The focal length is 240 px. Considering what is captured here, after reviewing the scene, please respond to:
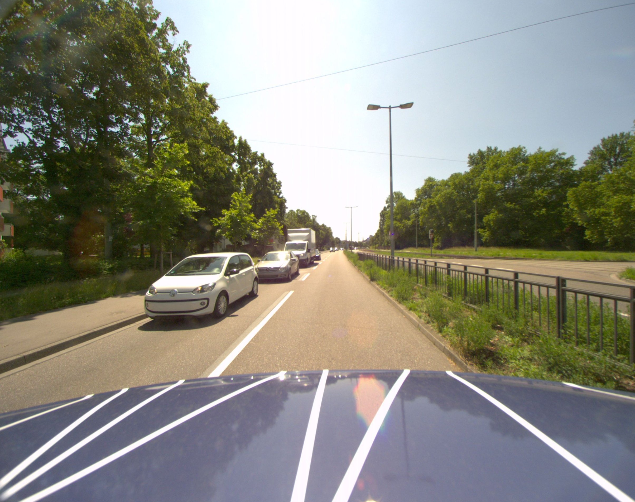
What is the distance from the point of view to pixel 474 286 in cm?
474

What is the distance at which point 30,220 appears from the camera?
139 feet

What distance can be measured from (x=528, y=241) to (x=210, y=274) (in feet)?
203

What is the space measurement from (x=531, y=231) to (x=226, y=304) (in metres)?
61.5

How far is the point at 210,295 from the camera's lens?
17.4ft

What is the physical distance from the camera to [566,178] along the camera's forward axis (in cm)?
4873

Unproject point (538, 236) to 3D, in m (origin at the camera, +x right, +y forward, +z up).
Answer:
(42.95, 45.00, 2.80)

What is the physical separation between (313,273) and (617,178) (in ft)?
153

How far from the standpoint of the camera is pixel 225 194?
2406cm

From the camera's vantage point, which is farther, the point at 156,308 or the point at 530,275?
the point at 530,275

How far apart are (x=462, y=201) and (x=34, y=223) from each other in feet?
294

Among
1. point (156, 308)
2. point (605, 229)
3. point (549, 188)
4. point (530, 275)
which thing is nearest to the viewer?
point (156, 308)

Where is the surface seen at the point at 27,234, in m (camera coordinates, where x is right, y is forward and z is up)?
(-49.25, 42.68, 2.71)

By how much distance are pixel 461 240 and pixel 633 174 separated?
99.7 feet

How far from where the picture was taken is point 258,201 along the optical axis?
132ft

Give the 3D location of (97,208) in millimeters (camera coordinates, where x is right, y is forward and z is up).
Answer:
(-10242, 11553, 1956)

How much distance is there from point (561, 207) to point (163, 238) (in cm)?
6157

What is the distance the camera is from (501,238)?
166 feet

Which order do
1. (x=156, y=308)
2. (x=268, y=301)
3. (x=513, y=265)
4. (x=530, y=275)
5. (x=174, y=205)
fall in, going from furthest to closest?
1. (x=513, y=265)
2. (x=530, y=275)
3. (x=174, y=205)
4. (x=268, y=301)
5. (x=156, y=308)

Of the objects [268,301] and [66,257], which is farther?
[66,257]

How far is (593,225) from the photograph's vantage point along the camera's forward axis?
33614 mm

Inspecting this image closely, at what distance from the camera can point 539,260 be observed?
22.2 metres

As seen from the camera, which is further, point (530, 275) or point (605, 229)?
point (605, 229)
